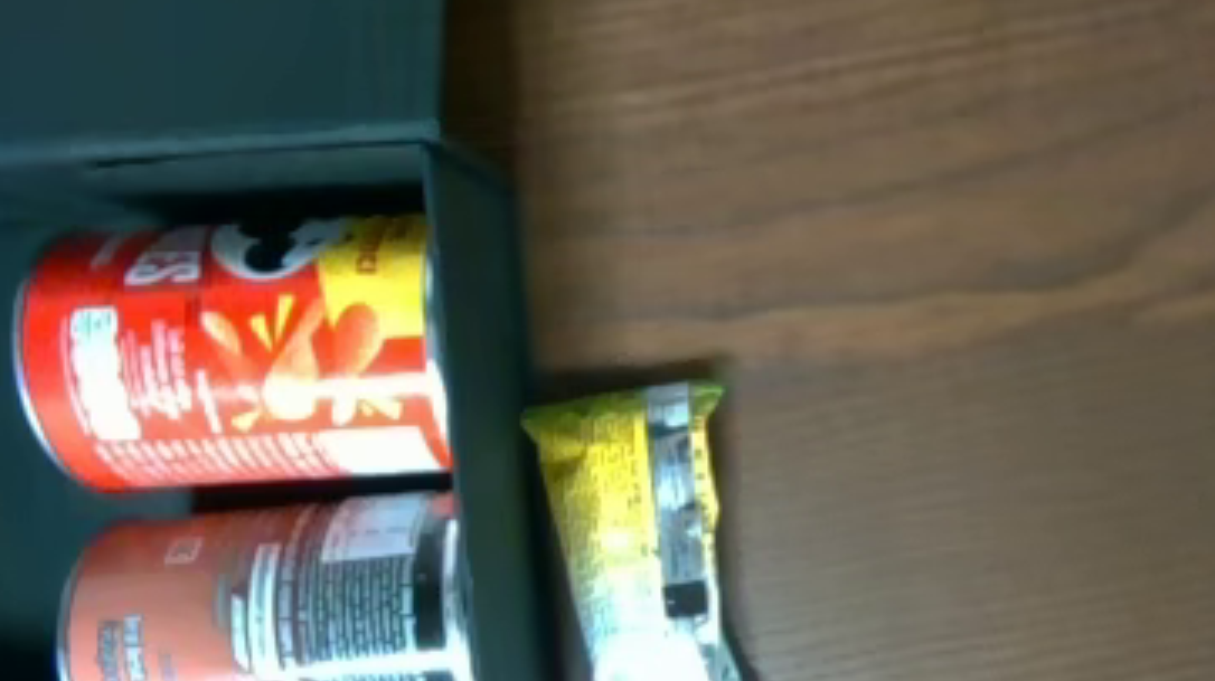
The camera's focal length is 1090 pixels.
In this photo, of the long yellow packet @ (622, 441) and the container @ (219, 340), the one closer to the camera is the container.
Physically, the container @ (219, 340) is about 4 inches in length.
